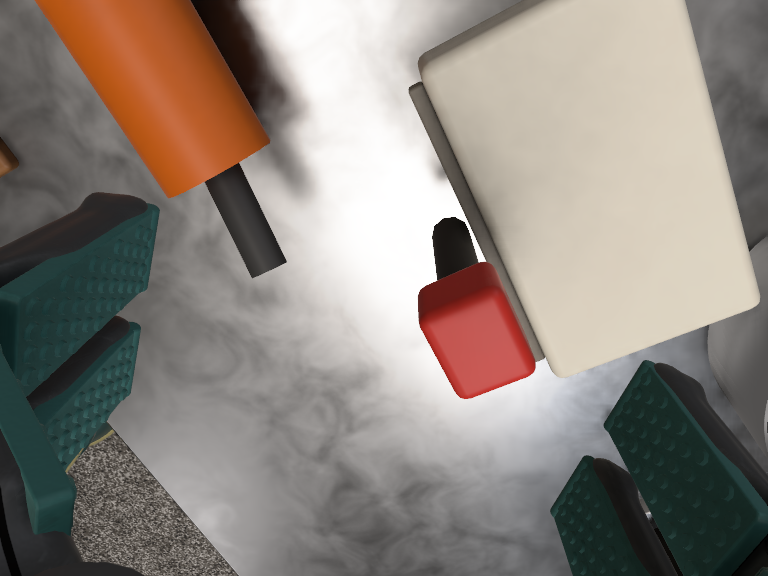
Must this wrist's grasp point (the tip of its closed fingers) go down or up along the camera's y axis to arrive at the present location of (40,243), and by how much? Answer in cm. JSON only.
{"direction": "up", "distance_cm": 2.8}

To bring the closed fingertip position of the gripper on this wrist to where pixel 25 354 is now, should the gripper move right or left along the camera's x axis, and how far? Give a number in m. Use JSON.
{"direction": "left", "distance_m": 0.052}

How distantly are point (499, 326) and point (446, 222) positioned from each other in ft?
0.478

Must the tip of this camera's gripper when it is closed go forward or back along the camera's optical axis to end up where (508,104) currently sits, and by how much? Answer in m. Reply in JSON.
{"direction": "forward", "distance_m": 0.178}

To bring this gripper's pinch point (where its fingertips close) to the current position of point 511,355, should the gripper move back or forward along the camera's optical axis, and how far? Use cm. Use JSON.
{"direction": "forward", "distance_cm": 11.3}

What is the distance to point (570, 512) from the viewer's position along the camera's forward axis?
0.456 ft

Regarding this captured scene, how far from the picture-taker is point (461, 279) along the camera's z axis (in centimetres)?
25.7

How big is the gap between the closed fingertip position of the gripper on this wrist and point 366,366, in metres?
0.400

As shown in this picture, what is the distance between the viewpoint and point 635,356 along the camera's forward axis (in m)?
0.515

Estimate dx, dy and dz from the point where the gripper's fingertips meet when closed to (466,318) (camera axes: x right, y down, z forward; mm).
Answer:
(37, -8, 106)

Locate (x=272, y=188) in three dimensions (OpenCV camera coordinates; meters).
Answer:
(-0.092, -0.082, 0.461)

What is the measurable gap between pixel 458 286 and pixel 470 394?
50mm

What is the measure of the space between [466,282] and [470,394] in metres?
0.052

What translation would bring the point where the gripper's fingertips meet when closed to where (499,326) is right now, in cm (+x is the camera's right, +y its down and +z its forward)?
(5.1, -0.4, 10.7)

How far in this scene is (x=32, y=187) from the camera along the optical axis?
46.8cm

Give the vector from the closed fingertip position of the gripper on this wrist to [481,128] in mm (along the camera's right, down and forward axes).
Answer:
(57, -111, 184)

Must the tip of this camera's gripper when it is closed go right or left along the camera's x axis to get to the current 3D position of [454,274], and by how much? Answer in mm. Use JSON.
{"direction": "right", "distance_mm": 35}

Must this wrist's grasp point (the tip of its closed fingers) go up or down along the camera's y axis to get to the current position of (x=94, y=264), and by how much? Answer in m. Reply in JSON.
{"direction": "up", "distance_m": 0.025}

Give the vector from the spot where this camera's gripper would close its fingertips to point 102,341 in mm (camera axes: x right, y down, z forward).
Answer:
(-59, -9, -15)

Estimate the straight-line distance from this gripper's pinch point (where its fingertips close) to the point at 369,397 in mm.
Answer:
420
